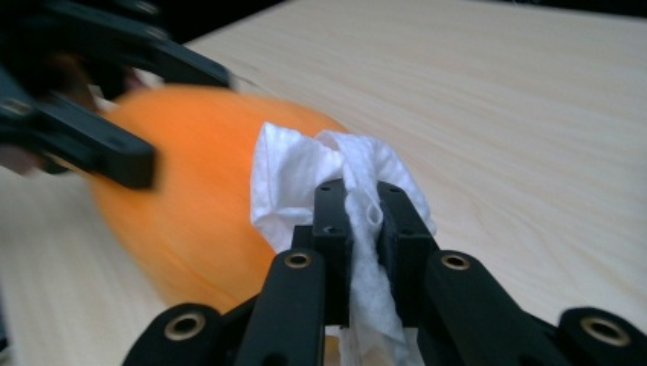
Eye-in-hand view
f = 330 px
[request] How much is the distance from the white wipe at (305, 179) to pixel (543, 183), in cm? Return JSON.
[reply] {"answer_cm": 19.0}
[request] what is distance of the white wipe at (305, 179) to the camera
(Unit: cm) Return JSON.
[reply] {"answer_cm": 10.6}
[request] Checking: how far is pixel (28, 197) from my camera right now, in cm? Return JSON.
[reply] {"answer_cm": 28.5}
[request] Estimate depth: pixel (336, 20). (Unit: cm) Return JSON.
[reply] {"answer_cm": 48.3}
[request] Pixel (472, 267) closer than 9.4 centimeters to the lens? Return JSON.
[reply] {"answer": true}
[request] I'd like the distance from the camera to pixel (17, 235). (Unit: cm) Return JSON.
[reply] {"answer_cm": 25.3}
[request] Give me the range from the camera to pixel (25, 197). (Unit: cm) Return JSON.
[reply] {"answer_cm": 28.5}
